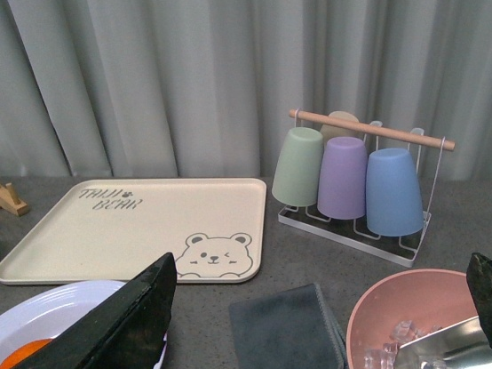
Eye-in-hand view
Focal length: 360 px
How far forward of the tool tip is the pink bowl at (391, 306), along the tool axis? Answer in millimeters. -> Roughly 186 millimeters.
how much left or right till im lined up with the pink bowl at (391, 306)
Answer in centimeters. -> 10.6 centimeters to the right.
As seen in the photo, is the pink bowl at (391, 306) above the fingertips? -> No.
